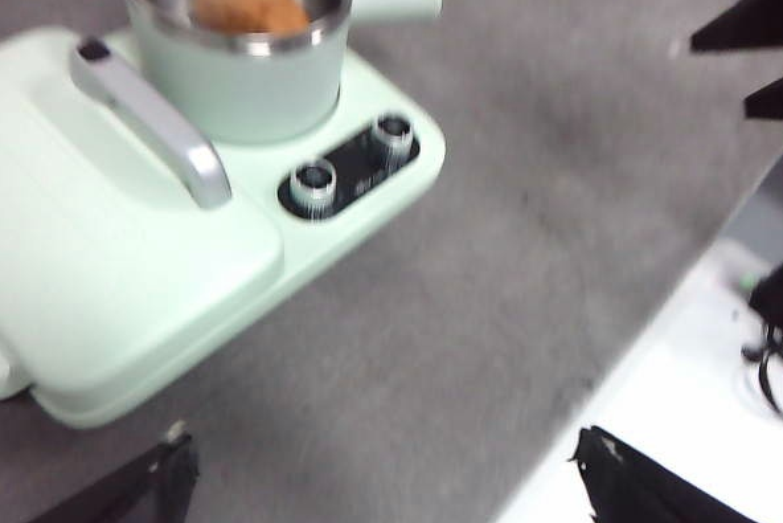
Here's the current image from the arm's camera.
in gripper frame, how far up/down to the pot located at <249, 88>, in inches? For the arm to point straight at the pot located at <249, 88>, its up/down shift in the tool frame is 2.6 inches up.
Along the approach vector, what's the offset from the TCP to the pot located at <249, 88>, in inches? Around 12.7 inches forward.
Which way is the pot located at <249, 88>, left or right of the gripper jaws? Pretty sure it's left.
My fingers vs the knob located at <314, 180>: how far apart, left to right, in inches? Roughly 2.2 inches to the left for the knob located at <314, 180>.
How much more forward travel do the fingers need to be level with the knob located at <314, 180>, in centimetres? That'd be 32.8 centimetres.
